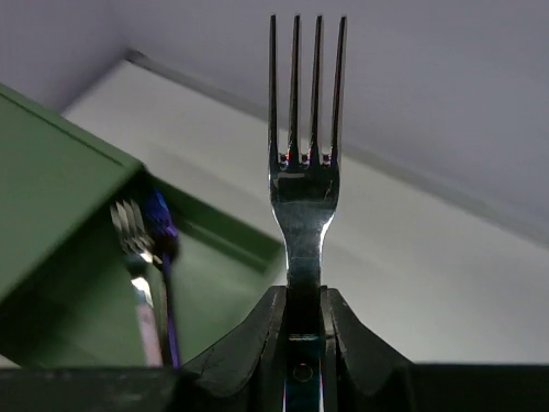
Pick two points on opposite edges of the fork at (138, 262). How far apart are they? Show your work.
True span ≈ 14.7 cm
Endpoints: (124, 200), (162, 359)
Apparent span = sqrt((162 - 124)^2 + (359 - 200)^2) = 163 px
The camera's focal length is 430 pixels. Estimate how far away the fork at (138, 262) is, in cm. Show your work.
Depth = focal length * true span / apparent span = 430 * 14.7 / 163 = 38.8 cm
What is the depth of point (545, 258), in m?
0.593
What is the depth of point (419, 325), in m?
0.543
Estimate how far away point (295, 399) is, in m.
0.122
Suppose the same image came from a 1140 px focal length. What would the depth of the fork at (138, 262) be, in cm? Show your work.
Depth = focal length * true span / apparent span = 1140 * 14.7 / 163 = 102.8 cm
